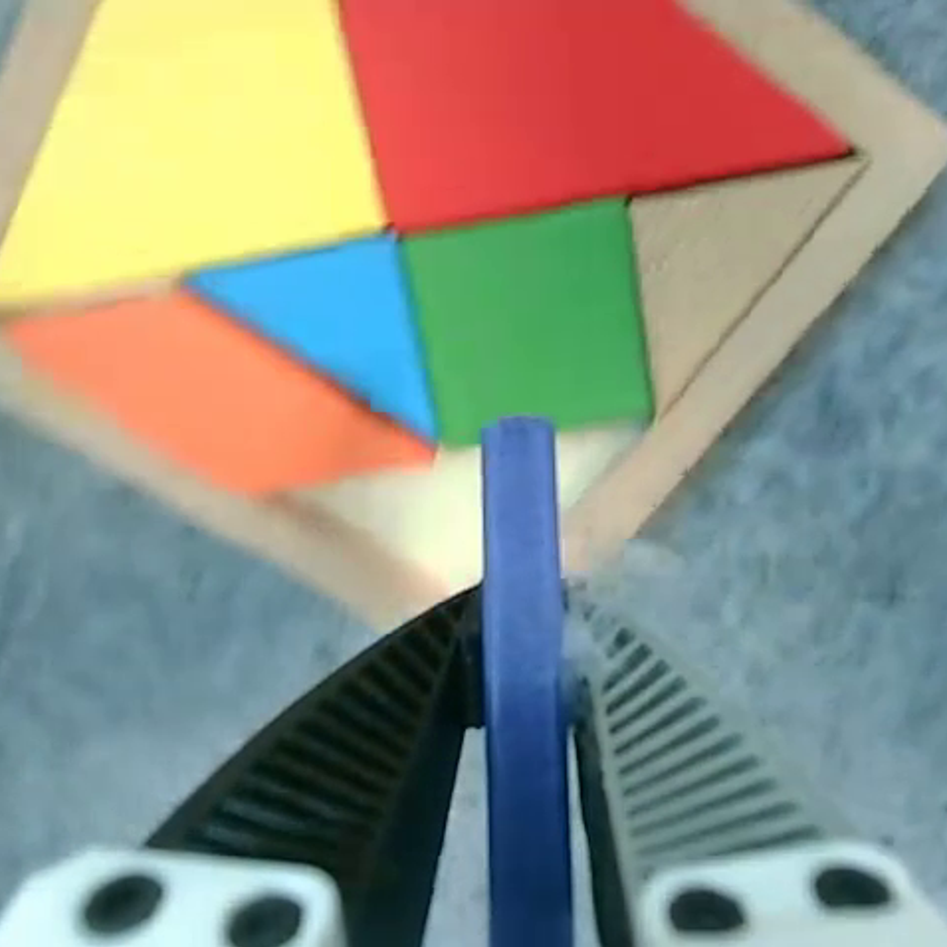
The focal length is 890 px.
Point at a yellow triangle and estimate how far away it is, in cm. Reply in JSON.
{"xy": [205, 139], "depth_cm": 13.2}
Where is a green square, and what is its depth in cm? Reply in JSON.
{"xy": [526, 302], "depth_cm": 13.9}
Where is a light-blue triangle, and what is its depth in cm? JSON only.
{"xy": [333, 306], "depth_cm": 14.1}
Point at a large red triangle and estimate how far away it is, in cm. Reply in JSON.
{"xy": [510, 107], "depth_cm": 12.8}
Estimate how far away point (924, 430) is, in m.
0.155
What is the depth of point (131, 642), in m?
0.183
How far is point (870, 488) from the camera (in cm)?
16.0
